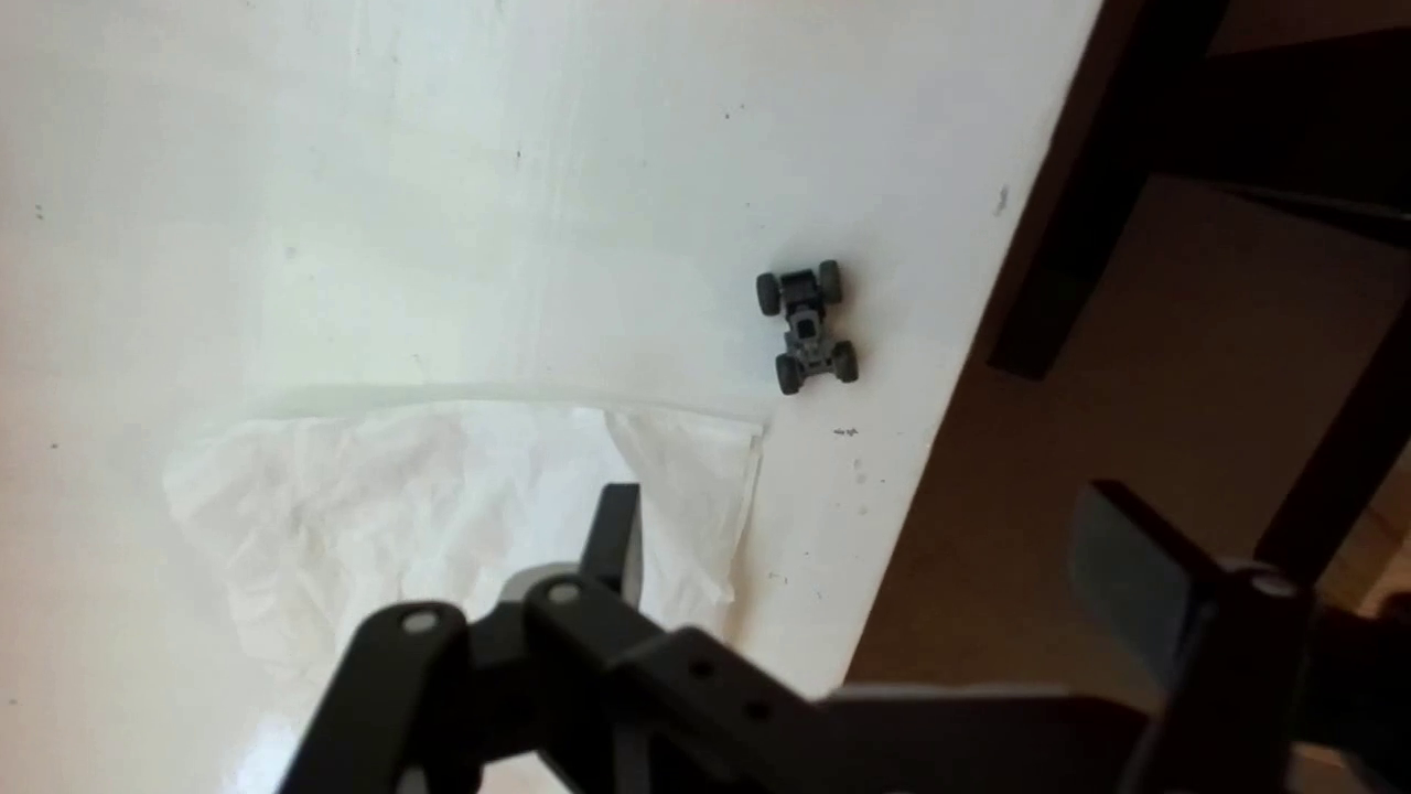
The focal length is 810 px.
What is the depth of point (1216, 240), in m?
0.943
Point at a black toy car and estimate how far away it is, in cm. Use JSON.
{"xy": [796, 293], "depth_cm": 23.8}
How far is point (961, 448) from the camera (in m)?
1.035
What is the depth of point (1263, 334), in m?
0.980
